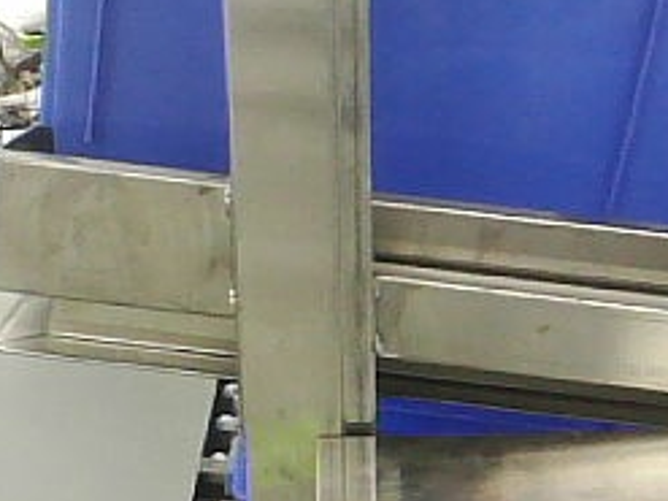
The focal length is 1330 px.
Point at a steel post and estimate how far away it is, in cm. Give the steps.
Location: (296, 123)
Opposite edges: (229, 205), (370, 203)
Apparent size = √((370 − 229)² + (205 − 203)²) = 141 px
Real size ≈ 6.3 cm
Distance from the camera = focal length × real size ÷ apparent size = 1330 × 6.3 ÷ 141 = 59.4 cm
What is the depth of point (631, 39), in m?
0.695
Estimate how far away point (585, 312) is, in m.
0.591
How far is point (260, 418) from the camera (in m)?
0.654
